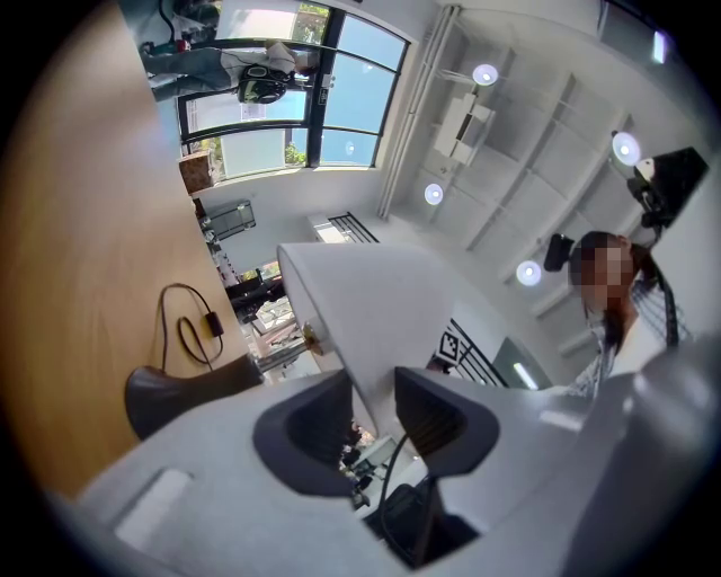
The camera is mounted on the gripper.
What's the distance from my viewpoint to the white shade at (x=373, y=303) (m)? Its depth is about 0.124 m.
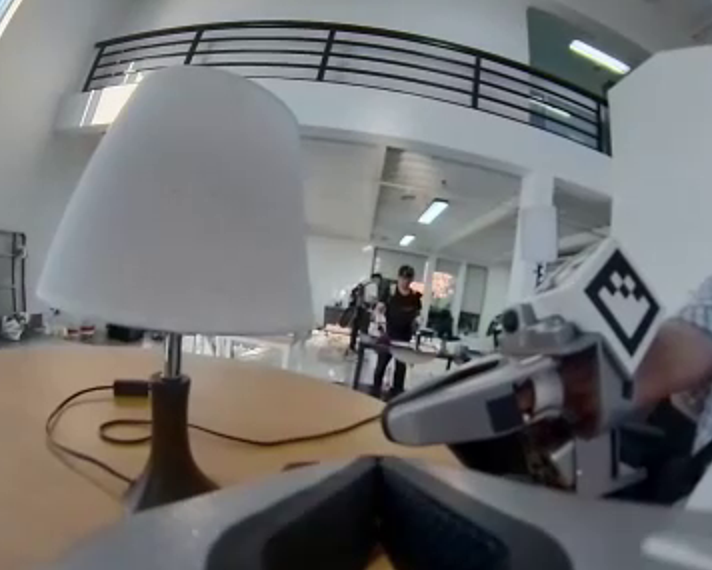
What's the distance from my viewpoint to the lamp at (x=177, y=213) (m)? Its depth is about 0.147 m.
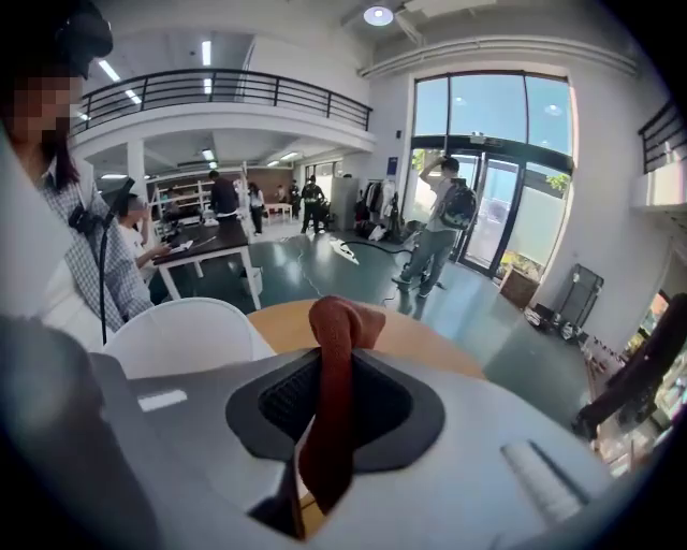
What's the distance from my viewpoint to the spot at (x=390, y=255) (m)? Its depth is about 3.074 m.
